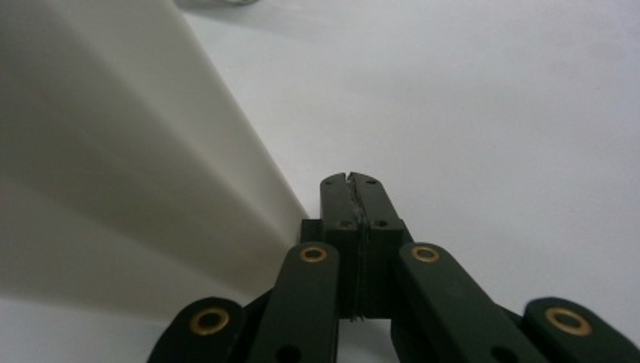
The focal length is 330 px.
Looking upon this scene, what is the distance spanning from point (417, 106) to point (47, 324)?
0.163 metres

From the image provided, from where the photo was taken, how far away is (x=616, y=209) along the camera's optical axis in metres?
0.101

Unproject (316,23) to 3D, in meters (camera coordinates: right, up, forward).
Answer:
(-0.002, 0.082, 0.170)

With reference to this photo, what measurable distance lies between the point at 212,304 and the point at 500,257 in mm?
86

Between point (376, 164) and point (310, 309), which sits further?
point (376, 164)

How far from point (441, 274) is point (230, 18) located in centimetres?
18.2

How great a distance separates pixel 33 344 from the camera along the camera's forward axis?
0.385 ft

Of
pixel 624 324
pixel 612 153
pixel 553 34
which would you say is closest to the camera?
pixel 624 324

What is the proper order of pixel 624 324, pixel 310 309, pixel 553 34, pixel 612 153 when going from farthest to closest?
pixel 553 34, pixel 612 153, pixel 624 324, pixel 310 309

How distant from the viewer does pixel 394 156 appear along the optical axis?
0.125 m

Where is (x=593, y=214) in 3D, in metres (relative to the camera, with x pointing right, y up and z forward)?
(0.086, -0.010, 0.102)

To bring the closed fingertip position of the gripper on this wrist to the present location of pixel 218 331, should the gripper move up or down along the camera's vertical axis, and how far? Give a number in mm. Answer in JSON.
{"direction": "down", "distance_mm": 18}

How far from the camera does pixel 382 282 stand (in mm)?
77

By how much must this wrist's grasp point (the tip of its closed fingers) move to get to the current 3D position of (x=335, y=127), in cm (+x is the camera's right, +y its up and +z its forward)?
(-0.2, 2.9, 2.4)

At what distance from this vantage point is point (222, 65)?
0.169 m

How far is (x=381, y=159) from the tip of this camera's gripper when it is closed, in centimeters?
2.4

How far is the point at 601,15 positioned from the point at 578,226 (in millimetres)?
98

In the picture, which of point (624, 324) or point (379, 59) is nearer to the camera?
point (624, 324)

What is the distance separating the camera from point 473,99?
13.0 centimetres

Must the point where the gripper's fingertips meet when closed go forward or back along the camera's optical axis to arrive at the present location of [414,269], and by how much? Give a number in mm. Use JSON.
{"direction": "back", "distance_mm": 48}

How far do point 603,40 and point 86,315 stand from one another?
225mm

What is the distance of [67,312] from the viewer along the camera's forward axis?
0.121m

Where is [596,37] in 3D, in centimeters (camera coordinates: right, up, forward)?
(11.2, 5.8, 13.2)

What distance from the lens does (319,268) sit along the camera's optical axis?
0.065 m

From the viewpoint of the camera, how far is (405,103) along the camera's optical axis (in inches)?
5.32

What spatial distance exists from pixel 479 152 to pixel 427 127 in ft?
0.068
